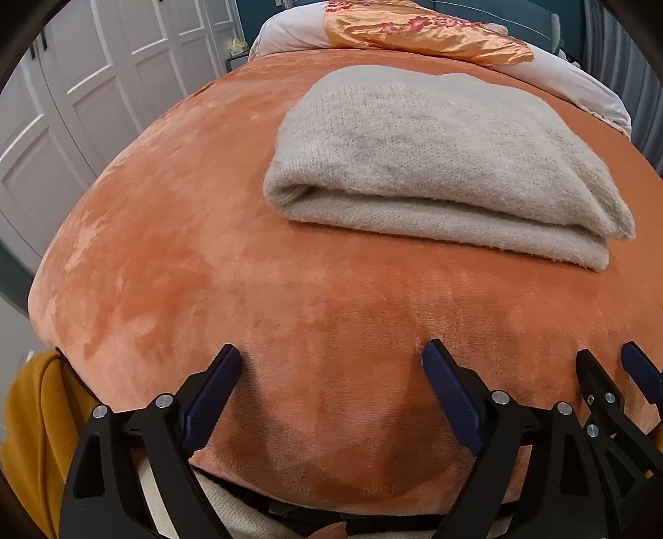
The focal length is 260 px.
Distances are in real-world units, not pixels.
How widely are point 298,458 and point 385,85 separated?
19.6cm

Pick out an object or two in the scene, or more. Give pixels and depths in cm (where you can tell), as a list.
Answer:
- orange blanket [207,249]: 14.9 cm
- cream knit garment [447,166]: 10.6 cm
- orange floral satin cover [423,29]

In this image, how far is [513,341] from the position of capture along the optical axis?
0.103m

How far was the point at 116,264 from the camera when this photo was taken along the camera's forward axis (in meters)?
0.153

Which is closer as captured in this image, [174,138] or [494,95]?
[494,95]

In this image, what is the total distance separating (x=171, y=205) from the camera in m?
0.182

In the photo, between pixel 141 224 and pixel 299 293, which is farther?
pixel 141 224

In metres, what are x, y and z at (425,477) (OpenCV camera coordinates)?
(0.039, 0.083, 0.078)

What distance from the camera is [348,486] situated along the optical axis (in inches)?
3.16

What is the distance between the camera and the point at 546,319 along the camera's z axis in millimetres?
105

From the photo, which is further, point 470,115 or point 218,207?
point 218,207

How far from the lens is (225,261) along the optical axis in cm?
14.3

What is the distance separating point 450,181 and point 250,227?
0.121 meters

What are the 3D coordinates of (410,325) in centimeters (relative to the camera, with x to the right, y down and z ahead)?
(3.6, 2.2, 11.3)

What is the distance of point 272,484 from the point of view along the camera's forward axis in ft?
0.270

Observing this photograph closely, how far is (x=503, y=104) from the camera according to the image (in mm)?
114

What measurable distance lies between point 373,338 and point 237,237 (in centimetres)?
10.3

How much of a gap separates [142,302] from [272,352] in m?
0.100
